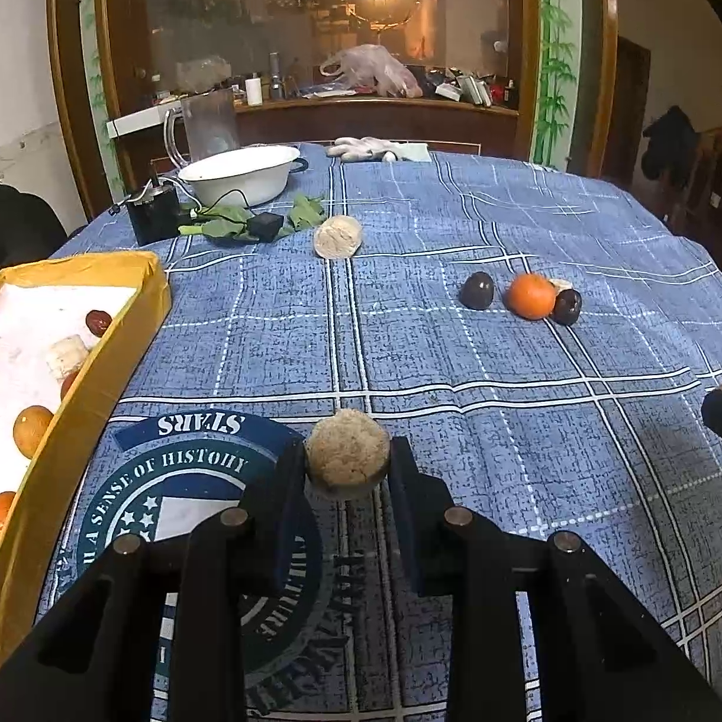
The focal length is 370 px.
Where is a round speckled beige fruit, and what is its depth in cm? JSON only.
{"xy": [347, 448], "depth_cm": 11.5}
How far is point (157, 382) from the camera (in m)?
0.201
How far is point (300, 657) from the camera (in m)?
0.099
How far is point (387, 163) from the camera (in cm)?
49.1
